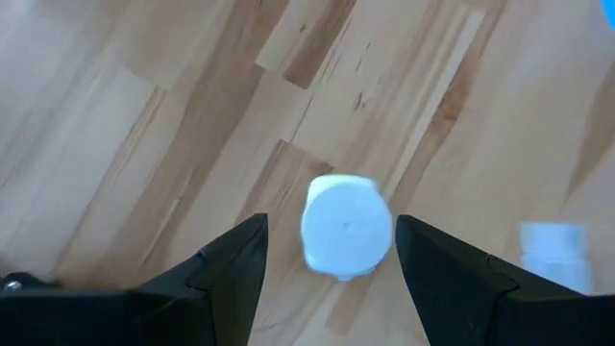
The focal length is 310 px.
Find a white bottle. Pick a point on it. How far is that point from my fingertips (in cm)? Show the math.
Where the fingertips would meet: at (338, 230), depth ≈ 11.0 cm
White bottle: at (553, 241), depth ≈ 20.6 cm
Forward = object depth - fingertip depth = 20.6 - 11.0 = 9.6 cm
Right of the fingertips ≈ 15.3 cm
Down from the fingertips ≈ 2.5 cm
Straight-line distance = √(forward² + right² + down²) = √(9.6² + 15.3² + 2.5²) = 18.2 cm
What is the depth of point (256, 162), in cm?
21.7
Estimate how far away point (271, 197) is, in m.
0.214
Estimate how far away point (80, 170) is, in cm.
22.0
